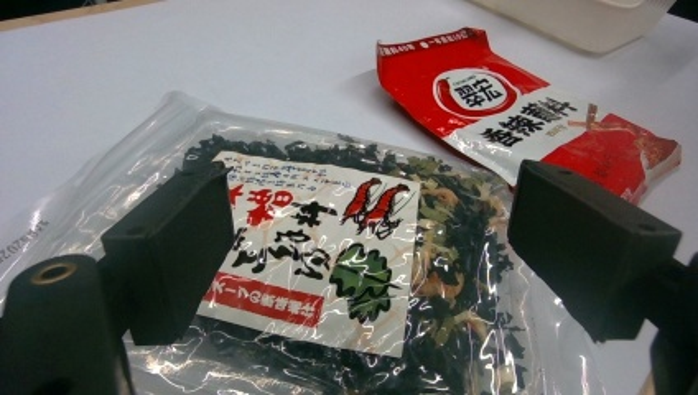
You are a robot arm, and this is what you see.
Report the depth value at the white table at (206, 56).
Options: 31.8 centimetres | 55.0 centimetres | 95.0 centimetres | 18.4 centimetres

31.8 centimetres

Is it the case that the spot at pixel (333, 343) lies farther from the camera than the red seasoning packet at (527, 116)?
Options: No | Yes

No

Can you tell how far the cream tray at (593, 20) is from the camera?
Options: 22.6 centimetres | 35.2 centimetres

35.2 centimetres

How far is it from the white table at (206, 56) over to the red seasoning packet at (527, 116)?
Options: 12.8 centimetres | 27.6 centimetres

27.6 centimetres

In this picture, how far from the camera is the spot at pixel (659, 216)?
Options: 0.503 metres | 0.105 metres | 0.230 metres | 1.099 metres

0.230 metres

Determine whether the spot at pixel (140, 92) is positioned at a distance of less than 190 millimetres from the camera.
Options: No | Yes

No

